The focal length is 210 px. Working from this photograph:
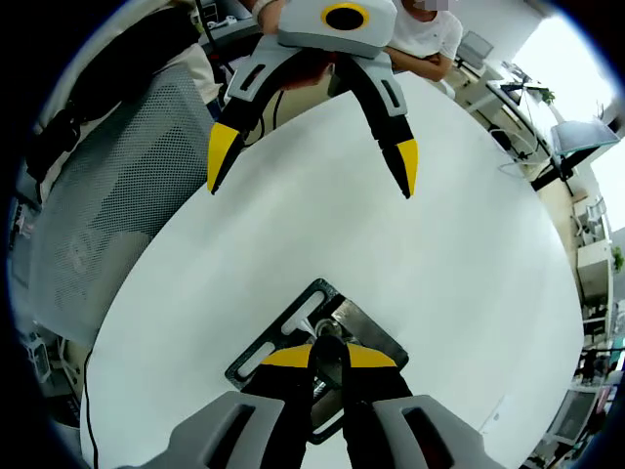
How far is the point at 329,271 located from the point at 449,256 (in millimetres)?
153

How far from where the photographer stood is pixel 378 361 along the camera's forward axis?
8.5 centimetres

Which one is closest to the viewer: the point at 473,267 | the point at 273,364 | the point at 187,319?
the point at 273,364

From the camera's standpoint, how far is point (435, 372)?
0.607 feet

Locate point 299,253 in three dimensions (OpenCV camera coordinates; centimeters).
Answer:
(-2.2, 0.7, 20.8)

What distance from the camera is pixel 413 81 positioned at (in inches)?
12.94

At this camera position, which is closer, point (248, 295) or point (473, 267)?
point (248, 295)

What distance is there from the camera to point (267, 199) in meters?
0.219

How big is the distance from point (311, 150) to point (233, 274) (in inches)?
6.80

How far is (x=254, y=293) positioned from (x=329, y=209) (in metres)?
0.118

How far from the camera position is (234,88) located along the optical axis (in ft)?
0.326

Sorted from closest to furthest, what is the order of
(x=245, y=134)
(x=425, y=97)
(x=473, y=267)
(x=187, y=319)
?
(x=245, y=134) < (x=187, y=319) < (x=473, y=267) < (x=425, y=97)

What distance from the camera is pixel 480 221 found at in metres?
0.243

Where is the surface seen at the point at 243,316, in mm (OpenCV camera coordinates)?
(-77, 69, 187)

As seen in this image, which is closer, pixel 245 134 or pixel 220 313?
pixel 245 134

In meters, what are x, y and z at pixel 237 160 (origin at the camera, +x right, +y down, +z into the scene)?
(-0.105, -0.108, 0.230)

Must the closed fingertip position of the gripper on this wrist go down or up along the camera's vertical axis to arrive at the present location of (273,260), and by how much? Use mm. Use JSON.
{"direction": "up", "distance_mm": 48}

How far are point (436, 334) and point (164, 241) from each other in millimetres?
339

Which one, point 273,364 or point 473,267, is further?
point 473,267

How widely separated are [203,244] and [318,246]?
0.127 metres

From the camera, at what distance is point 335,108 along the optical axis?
0.267m

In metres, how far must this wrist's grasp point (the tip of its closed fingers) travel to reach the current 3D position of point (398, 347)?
0.075

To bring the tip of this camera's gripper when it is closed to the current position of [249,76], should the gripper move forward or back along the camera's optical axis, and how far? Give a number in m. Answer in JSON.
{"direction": "back", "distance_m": 0.027}

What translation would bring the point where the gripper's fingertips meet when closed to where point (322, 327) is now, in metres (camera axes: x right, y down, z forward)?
(-0.003, 0.000, 0.024)

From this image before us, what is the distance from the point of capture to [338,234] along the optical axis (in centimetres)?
21.6

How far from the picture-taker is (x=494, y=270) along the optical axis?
22.6 centimetres

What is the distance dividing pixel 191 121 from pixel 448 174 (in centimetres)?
35.8
